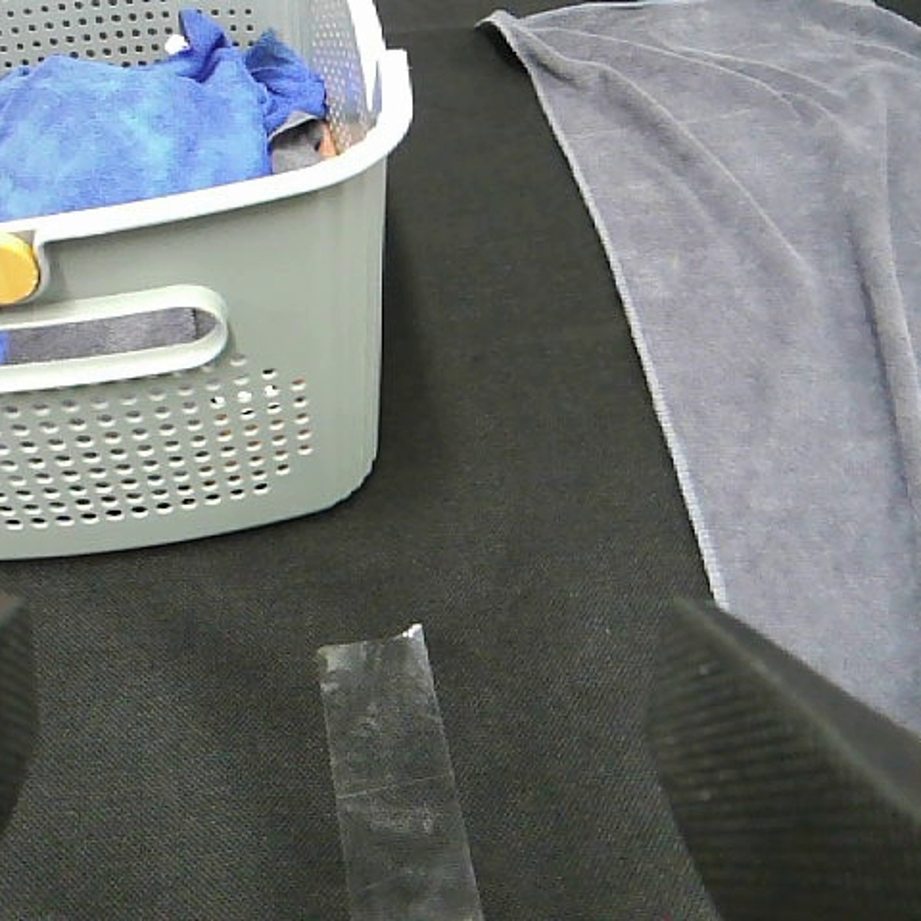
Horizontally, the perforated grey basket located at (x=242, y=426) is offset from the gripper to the left.
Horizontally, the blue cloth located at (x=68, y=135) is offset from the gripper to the left.
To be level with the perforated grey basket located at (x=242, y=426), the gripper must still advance 23 centimeters.
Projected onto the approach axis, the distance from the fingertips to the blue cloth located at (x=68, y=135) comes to 41 centimeters.
